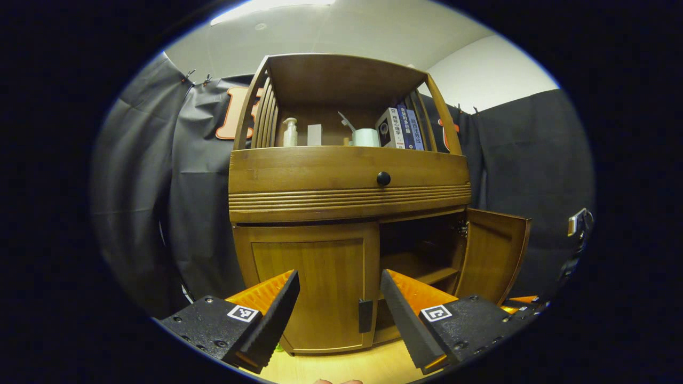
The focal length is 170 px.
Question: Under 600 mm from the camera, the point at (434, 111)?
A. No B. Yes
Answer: A. No

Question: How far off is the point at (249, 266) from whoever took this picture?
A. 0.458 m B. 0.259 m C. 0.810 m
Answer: B. 0.259 m

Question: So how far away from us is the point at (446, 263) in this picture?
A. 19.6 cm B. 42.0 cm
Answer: B. 42.0 cm

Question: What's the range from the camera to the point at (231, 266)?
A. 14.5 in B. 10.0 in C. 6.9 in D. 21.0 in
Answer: D. 21.0 in

